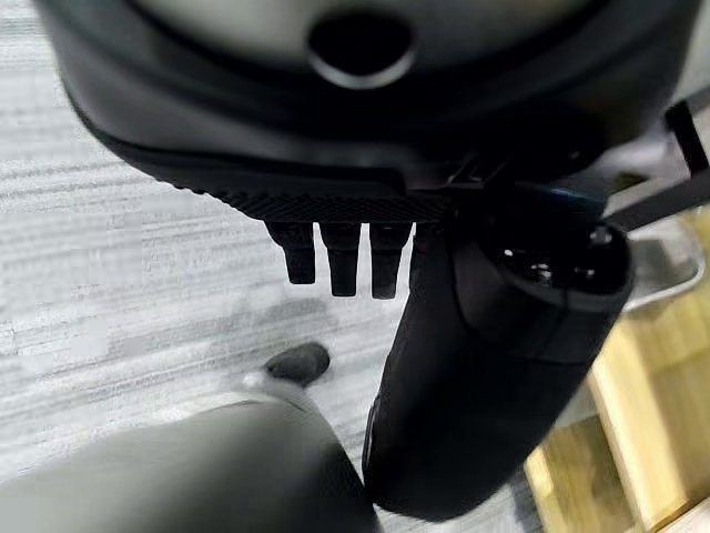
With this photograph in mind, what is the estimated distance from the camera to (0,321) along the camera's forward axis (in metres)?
0.476

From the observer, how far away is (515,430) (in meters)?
0.063

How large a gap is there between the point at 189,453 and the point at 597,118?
0.120 m

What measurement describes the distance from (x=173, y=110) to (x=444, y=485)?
0.288 feet

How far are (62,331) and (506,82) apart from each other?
66.0 centimetres

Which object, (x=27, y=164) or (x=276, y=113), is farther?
(x=27, y=164)

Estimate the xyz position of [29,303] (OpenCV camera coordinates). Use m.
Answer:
(-0.499, 0.035, 0.487)

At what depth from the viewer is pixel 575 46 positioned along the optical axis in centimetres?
4.1

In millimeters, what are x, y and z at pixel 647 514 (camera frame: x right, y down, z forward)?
(298, 252, 354)

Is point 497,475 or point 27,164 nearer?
point 497,475

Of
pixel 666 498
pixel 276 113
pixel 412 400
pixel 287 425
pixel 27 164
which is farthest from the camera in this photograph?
pixel 27 164

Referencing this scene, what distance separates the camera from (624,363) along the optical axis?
15.18 inches

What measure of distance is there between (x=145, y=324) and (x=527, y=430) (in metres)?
0.591

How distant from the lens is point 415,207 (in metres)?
0.072

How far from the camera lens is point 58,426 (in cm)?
48.3

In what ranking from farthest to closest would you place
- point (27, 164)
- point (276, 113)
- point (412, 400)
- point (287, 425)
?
point (27, 164) > point (287, 425) > point (412, 400) > point (276, 113)

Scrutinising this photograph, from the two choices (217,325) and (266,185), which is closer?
(266,185)

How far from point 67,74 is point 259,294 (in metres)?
0.530

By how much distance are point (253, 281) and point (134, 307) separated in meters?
0.177

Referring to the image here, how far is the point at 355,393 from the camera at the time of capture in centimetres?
57.4

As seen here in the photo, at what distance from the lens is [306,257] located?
0.180 m

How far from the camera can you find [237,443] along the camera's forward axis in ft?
0.320

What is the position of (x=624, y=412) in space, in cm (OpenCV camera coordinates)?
(28.7, 15.0, 37.9)
